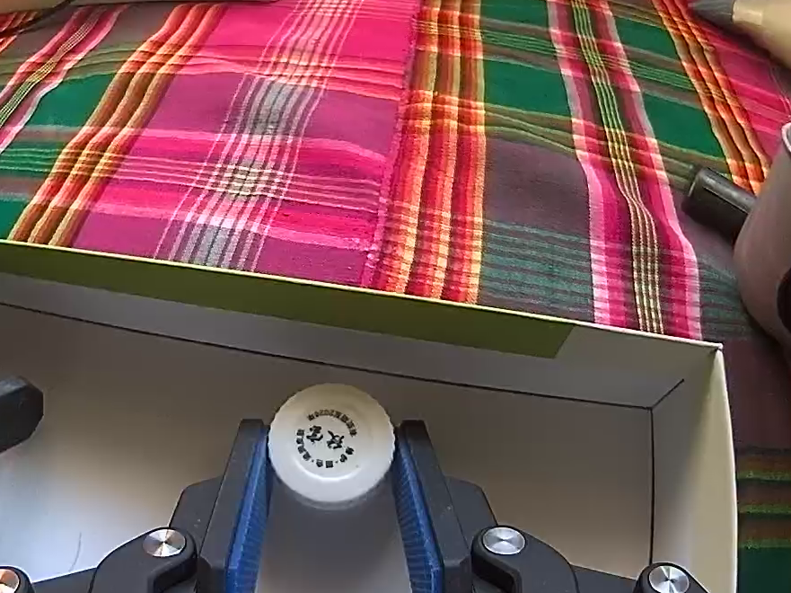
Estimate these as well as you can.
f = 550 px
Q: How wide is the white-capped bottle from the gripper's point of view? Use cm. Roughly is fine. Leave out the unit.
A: 3
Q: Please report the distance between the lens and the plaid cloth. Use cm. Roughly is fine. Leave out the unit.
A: 20
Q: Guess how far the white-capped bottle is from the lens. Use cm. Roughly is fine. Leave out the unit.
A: 11
